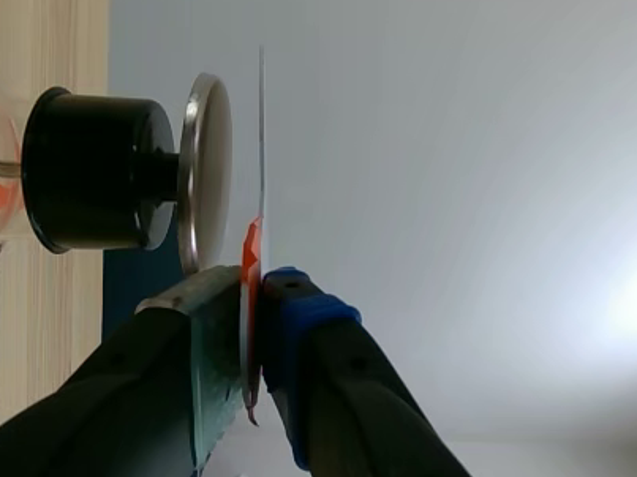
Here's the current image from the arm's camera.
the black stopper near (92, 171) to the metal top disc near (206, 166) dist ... 2.5cm
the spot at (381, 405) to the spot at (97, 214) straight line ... 8.5cm
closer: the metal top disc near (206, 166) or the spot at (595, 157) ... the metal top disc near (206, 166)
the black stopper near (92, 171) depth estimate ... 13.4cm
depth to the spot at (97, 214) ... 13.7cm
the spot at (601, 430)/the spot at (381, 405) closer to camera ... the spot at (381, 405)
